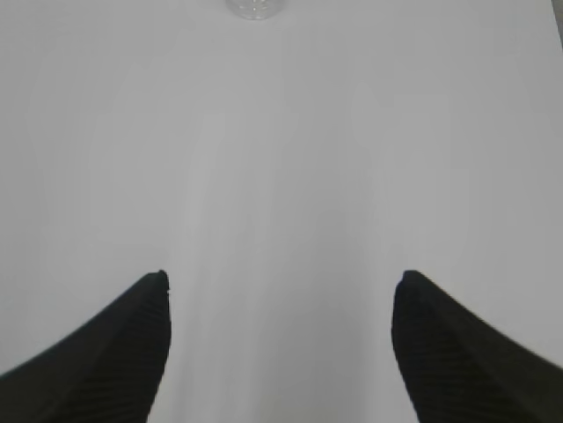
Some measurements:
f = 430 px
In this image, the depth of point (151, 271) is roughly 32 centimeters.
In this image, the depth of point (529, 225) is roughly 34 centimeters.
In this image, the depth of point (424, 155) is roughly 36 centimeters.
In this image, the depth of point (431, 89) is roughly 39 centimeters.
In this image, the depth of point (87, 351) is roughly 8 centimeters.
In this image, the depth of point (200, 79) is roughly 39 centimeters.
